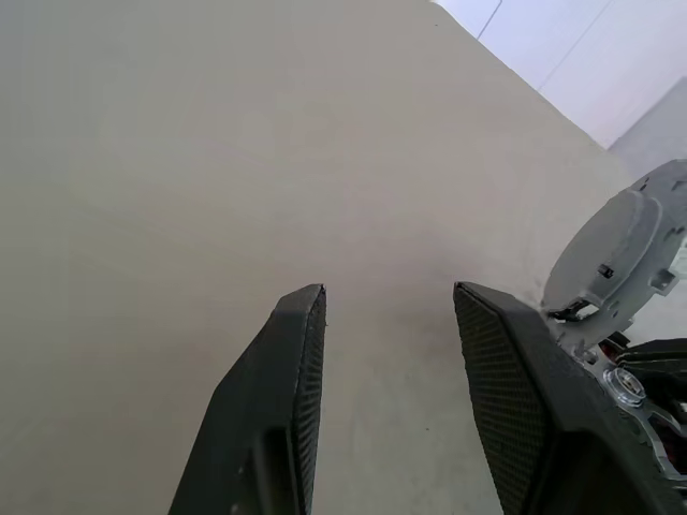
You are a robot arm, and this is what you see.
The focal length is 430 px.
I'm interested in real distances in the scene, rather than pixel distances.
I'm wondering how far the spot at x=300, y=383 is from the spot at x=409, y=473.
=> I'd say 11.3 centimetres.
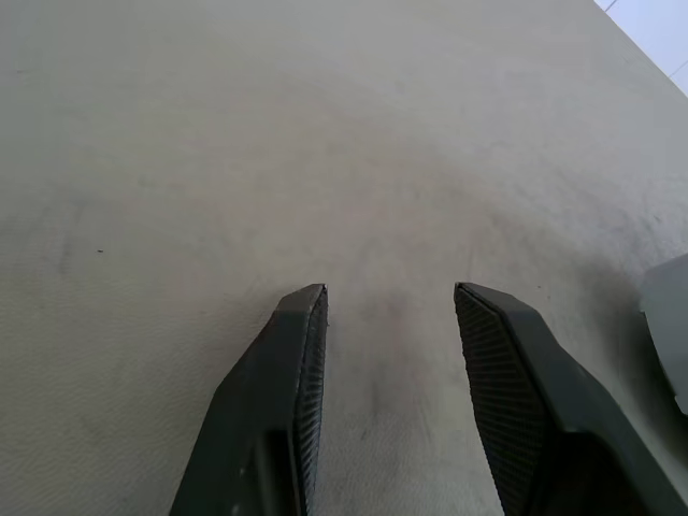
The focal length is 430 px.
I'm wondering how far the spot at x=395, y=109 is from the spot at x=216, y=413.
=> I'd say 14.9 centimetres.
